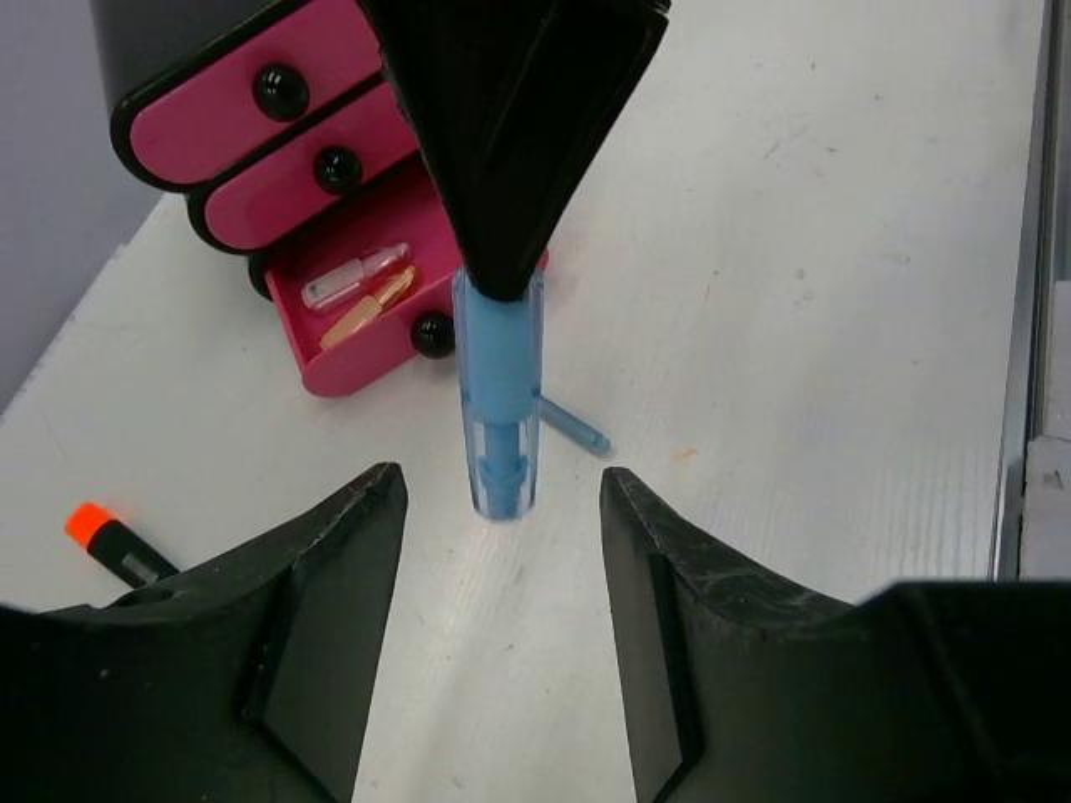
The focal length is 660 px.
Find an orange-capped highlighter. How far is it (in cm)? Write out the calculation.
Location: (112, 544)
Edges: (105, 567), (133, 534)
Size in the image = √((133 - 105)² + (567 - 534)²) = 43 px
Physical size ≈ 2.7 cm
Depth = focal length × physical size / size in the image = 660 × 2.7 / 43 = 41.4 cm
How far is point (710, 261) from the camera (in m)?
0.41
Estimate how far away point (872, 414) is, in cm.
33.4
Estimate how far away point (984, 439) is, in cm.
31.2
